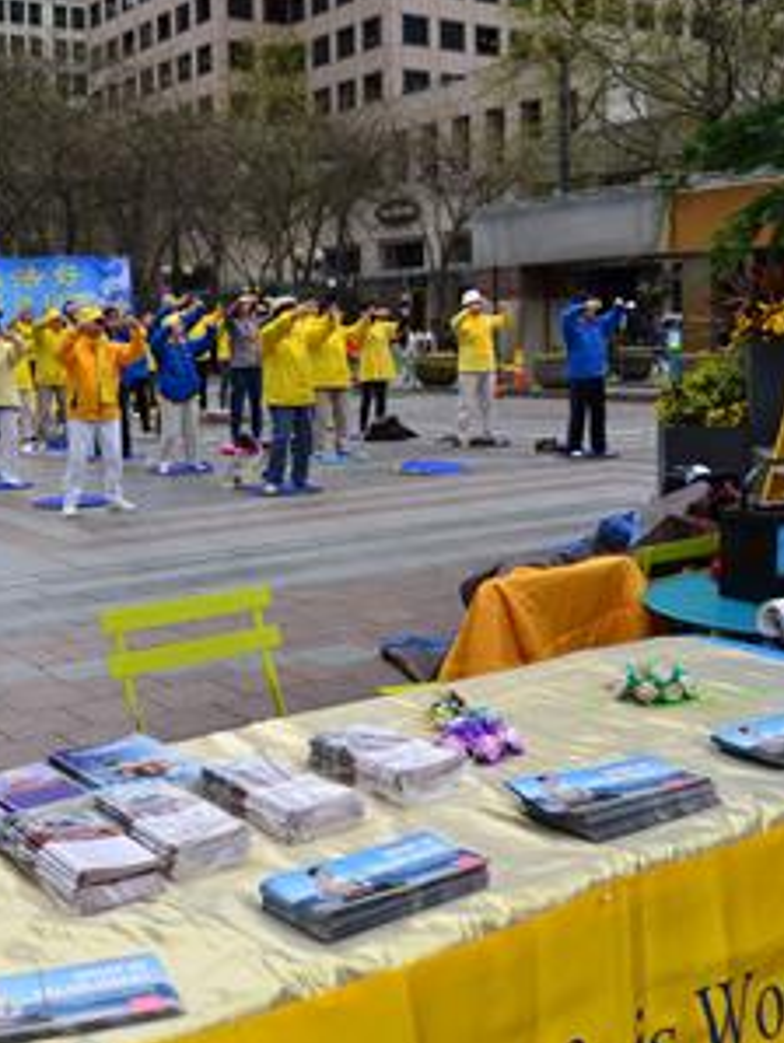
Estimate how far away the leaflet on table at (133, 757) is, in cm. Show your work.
Opposite edges: (51, 762), (191, 759)
Actual size ≈ 27.6 cm
Size in pixels = √((191 − 51)² + (762 − 759)²) = 140 px
Focal length ≈ 1380 px
Distance from the camera = focal length × actual size / size in pixels = 1380 × 27.6 / 140 = 272.1 cm
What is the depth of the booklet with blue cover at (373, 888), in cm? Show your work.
Opposite edges: (273, 917), (480, 855)
Actual size ≈ 32.9 cm
Size in pixels = √((480 − 273)² + (917 − 855)²) = 216 px
Distance from the camera = focal length × actual size / size in pixels = 1380 × 32.9 / 216 = 210.2 cm
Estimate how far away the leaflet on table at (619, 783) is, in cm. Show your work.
Opposite edges: (515, 798), (690, 769)
Actual size ≈ 31.7 cm
Size in pixels = √((690 − 515)² + (798 − 769)²) = 177 px
Distance from the camera = focal length × actual size / size in pixels = 1380 × 31.7 / 177 = 247.2 cm
